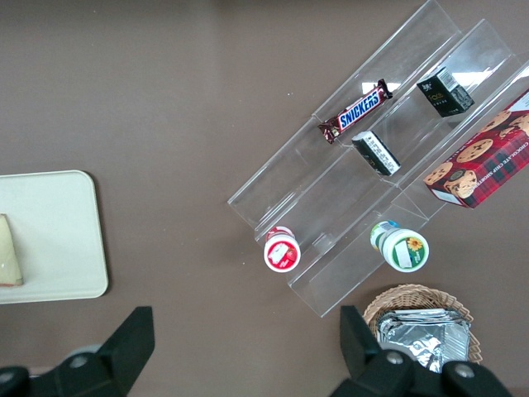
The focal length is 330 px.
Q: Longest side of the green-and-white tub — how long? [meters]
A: 0.081 m
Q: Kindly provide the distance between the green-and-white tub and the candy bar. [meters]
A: 0.241 m
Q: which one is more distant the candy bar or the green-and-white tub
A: The candy bar
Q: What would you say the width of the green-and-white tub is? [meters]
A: 0.046 m
